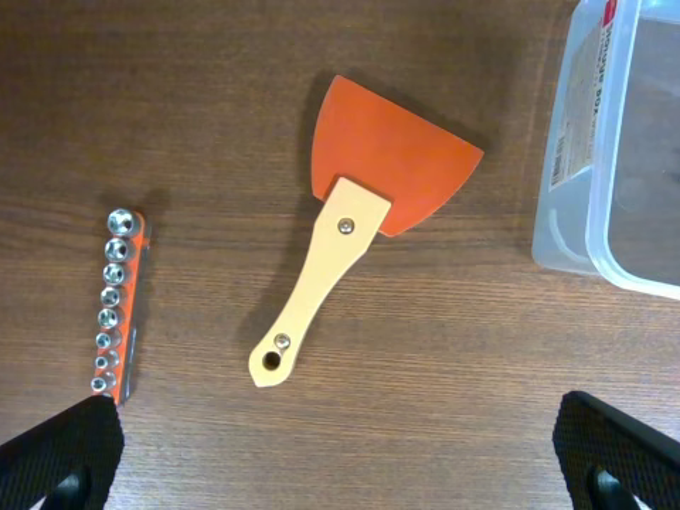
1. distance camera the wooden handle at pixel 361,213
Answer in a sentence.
The wooden handle at pixel 361,213 sits 0.26 m from the camera.
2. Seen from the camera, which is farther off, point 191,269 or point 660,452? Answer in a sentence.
Of the two, point 191,269 and point 660,452, the farther is point 191,269.
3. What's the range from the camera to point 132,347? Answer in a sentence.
Point 132,347 appears at a camera distance of 0.28 m.
